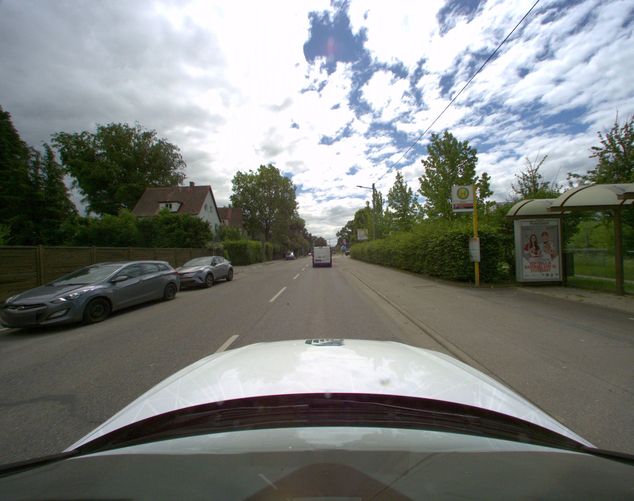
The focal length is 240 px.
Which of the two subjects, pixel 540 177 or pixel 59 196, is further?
pixel 59 196

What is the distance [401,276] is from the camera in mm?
11917

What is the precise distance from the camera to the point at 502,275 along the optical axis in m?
8.74

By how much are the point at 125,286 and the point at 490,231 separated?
11.9 meters

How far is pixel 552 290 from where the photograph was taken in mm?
6878

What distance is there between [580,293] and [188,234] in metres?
22.8

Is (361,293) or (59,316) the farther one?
(361,293)

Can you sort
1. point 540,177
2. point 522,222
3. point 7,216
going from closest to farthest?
point 522,222
point 540,177
point 7,216

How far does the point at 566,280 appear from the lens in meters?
7.71

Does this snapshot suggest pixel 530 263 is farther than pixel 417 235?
No

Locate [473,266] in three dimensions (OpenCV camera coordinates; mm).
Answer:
(5539, 631, 8628)

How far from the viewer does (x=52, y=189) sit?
69.6ft

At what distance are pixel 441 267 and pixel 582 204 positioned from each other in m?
4.69

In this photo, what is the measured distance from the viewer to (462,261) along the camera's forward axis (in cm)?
865

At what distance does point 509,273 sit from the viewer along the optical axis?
9.29 m

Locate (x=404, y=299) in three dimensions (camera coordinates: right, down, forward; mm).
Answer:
(2410, 1438, 6854)

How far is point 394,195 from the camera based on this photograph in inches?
831

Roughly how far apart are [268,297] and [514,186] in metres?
20.1

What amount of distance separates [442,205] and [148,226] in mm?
22370

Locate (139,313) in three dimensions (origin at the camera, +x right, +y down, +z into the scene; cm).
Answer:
(-512, 178, 665)

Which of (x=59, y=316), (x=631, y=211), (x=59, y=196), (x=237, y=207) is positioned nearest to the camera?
(x=59, y=316)

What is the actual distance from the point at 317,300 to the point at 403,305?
2.51m

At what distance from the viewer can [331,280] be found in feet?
38.7
